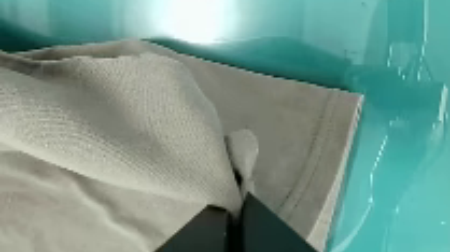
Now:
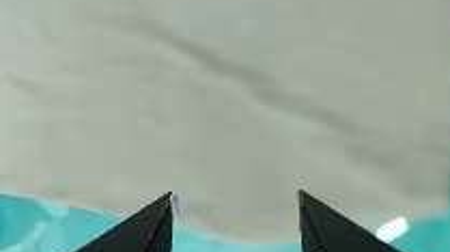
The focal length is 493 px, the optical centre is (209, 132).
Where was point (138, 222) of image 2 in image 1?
on the gripper
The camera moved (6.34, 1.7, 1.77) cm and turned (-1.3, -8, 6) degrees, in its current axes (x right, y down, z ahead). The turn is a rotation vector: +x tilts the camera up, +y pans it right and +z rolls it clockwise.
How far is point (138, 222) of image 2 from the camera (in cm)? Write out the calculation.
Same point in image 1: it moves with the camera, so can't triangulate
Depth ~ 14.0 cm
